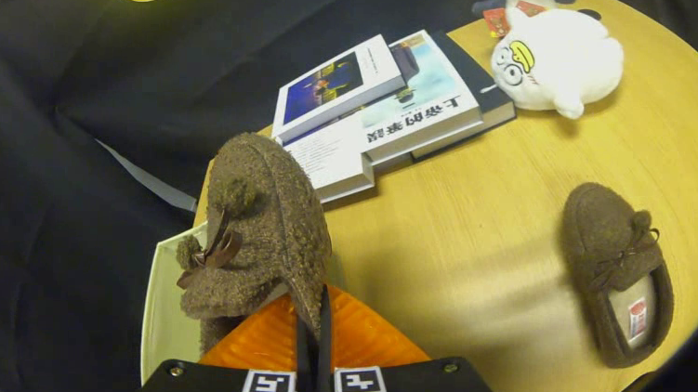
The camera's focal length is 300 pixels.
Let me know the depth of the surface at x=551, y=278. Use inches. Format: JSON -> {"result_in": 10.2}
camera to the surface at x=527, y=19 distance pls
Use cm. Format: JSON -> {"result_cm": 29.3}
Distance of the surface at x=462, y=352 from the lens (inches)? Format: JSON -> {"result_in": 10.8}
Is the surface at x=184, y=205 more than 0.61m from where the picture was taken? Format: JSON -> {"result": true}
